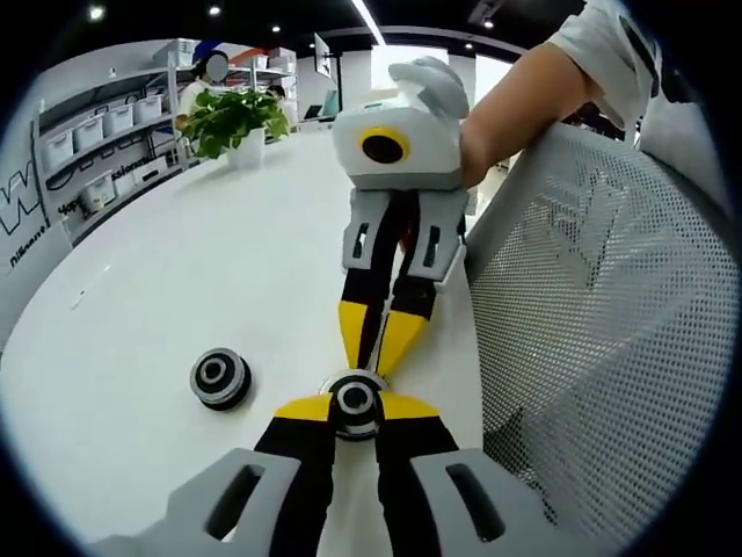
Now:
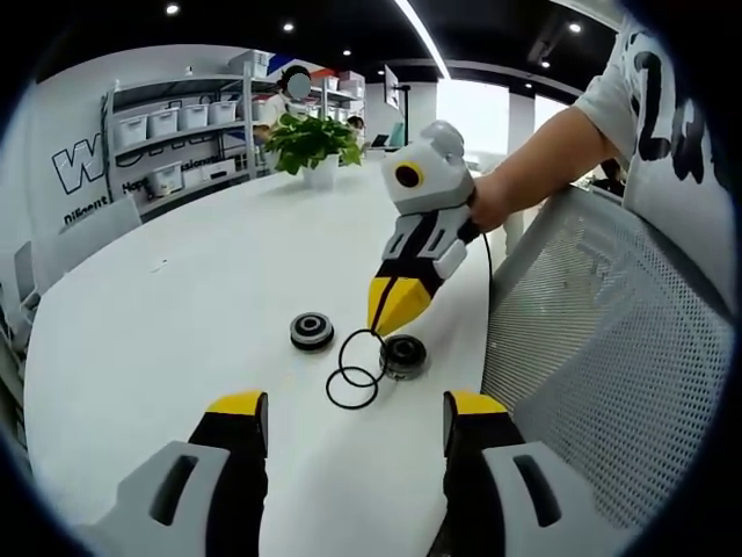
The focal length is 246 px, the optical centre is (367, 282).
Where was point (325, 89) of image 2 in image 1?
[254, 69]
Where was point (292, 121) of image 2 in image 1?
[210, 100]
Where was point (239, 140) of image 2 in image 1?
[168, 135]
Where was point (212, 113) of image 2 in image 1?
[138, 111]
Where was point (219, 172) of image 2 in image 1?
[151, 172]
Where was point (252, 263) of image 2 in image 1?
[160, 278]
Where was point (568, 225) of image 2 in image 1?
[565, 175]
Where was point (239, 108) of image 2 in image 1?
[165, 102]
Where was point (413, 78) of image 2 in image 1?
[346, 48]
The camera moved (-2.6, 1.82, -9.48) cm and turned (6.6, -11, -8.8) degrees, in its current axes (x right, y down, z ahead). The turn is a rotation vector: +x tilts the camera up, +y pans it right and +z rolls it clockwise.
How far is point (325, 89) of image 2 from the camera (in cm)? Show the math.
In image 1: (254, 69)
Lens distortion: too large to triangulate
Estimated depth: about 270.3 cm
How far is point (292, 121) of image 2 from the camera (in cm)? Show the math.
In image 1: (210, 100)
Lens distortion: too large to triangulate
Estimated depth: about 75.4 cm
